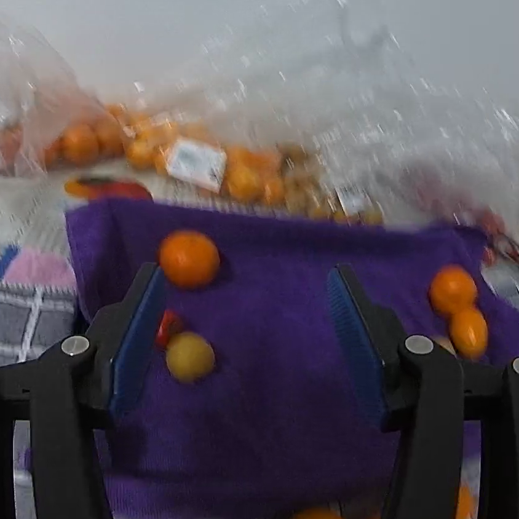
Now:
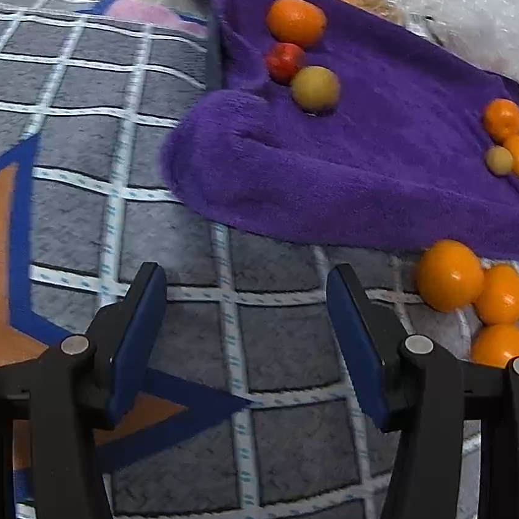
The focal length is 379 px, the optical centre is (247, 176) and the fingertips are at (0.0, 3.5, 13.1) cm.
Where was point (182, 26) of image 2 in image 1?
[73, 283]
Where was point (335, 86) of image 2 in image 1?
[209, 353]
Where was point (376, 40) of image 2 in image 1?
[294, 242]
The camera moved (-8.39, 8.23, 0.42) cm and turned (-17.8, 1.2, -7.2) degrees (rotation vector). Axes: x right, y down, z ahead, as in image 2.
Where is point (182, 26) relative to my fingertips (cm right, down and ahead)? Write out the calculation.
Same point in image 1: (73, 283)
Lens distortion: too large to triangulate
Depth ≈ 23.3 cm
Right of the camera ≈ -4.3 cm
Down from the camera ≈ -9.9 cm
Offset = (right, down, depth) - fingertips = (-4.3, -9.9, 23.3) - (0.0, 3.5, 13.1) = (-4.3, -13.4, 10.2) cm
Between the fingers? no
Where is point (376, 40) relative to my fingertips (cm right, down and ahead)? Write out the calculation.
Same point in image 1: (294, 242)
Lens distortion: too large to triangulate
Depth ≈ 30.5 cm
Right of the camera ≈ 11.4 cm
Down from the camera ≈ -12.0 cm
Offset = (right, down, depth) - fingertips = (11.4, -12.0, 30.5) - (0.0, 3.5, 13.1) = (11.4, -15.5, 17.4) cm
Between the fingers? no
